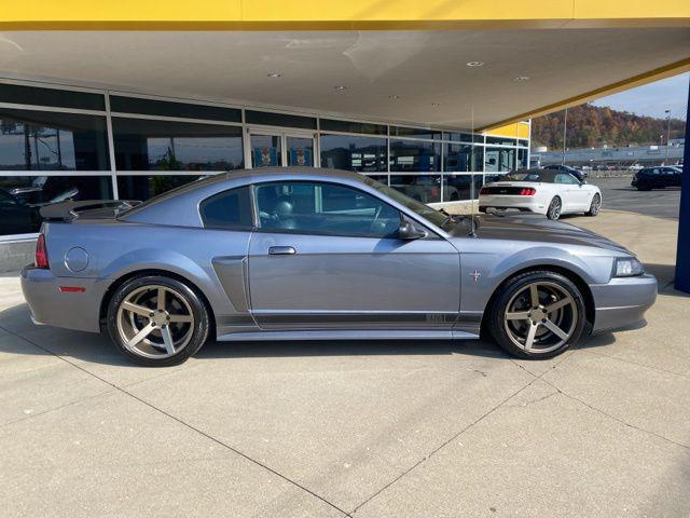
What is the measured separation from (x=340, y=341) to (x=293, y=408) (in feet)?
4.13

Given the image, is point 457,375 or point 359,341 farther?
point 359,341

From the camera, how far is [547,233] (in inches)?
159

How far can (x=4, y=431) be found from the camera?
2893 millimetres

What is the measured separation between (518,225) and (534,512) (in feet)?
8.87

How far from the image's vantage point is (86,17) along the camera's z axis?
4.80 m

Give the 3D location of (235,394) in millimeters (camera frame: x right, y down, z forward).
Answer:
(-758, 938, 3311)

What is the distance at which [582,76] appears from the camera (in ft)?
27.7

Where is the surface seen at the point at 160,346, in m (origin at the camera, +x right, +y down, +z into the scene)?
(-1.48, 0.70, 3.82)

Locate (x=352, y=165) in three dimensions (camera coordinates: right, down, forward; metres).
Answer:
(0.19, -2.59, 13.26)

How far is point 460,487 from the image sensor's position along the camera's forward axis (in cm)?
234

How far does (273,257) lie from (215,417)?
1236mm

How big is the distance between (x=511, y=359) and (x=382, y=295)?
1.18m

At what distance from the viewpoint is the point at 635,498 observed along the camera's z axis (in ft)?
7.36

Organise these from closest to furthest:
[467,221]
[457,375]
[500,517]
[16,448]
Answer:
1. [500,517]
2. [16,448]
3. [457,375]
4. [467,221]

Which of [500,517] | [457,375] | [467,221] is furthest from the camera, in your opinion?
[467,221]

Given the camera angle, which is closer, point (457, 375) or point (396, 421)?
point (396, 421)

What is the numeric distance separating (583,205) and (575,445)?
12881 mm

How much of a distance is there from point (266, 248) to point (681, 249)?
5.13m

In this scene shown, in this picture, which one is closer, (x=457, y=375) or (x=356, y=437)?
(x=356, y=437)

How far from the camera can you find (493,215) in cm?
500

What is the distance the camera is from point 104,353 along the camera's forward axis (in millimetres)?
4090

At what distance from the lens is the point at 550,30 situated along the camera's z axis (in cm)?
573
